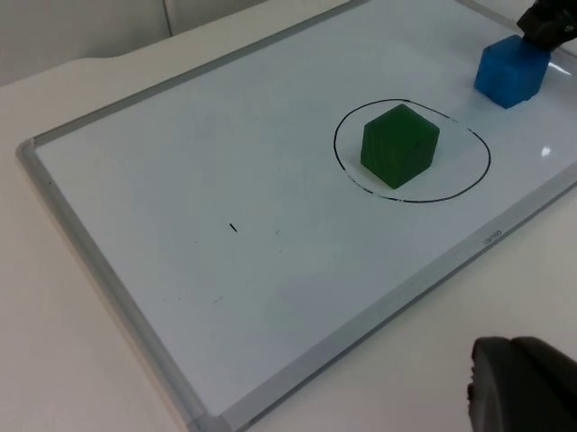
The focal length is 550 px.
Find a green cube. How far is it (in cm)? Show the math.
Pixel: (398, 145)
Edge pixels: (374, 174), (420, 115)
Span in the image = sqrt((420 - 374)^2 + (174 - 115)^2) = 75 px
True span ≈ 6.9 cm
Distance from the camera = focal length * true span / span in the image = 550 * 6.9 / 75 = 50.6 cm
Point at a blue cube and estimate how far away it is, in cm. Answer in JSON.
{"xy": [509, 73], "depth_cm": 57.5}
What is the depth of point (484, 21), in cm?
72.4
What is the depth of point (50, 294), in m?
0.462
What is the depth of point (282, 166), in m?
0.554
